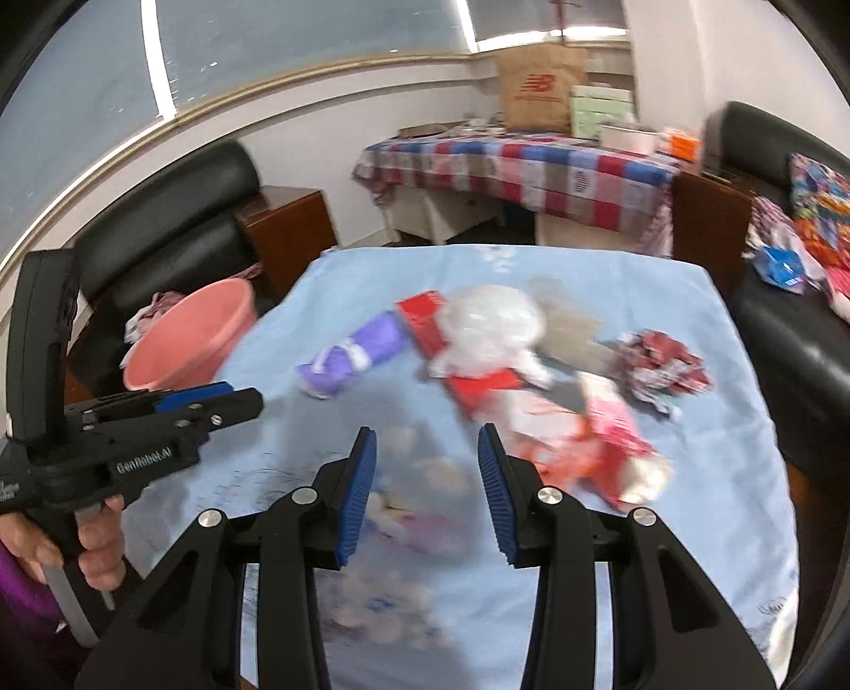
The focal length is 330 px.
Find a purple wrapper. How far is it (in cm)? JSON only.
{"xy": [382, 338], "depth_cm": 27.8}
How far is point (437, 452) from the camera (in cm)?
21.1
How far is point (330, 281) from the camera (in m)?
0.390
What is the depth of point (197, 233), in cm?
84.5
